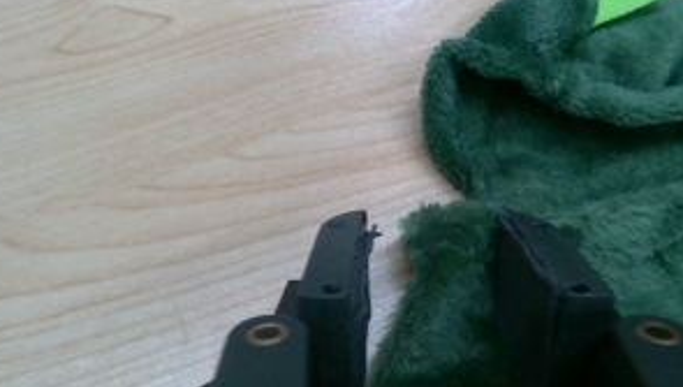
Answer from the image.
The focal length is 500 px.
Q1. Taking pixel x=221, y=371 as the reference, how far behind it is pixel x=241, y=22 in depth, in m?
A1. 0.092

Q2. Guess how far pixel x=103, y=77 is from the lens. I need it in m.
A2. 0.142

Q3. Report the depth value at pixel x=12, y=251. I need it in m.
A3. 0.119

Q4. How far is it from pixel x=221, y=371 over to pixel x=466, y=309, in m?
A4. 0.045

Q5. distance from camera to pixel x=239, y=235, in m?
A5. 0.123

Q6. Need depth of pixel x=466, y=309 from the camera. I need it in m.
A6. 0.088

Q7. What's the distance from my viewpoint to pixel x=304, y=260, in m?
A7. 0.120

